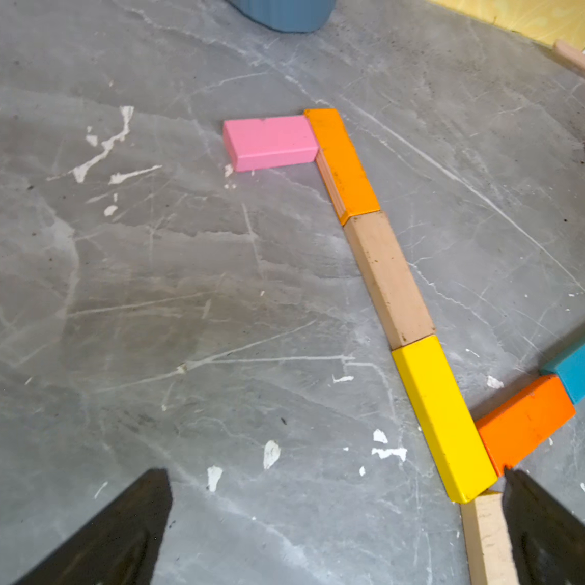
| the pink block @ (263, 142) overall length (millimetres) | 63 |
| the plain tan neck block @ (406, 321) est. width (millimetres) | 32 |
| sensor-to-plain tan neck block @ (406, 321) distance (millimetres) | 222 |
| max dimension of the plain tan neck block @ (406, 321) (millimetres) | 88 |
| the pink block @ (263, 142) z distance from camera (millimetres) | 228 |
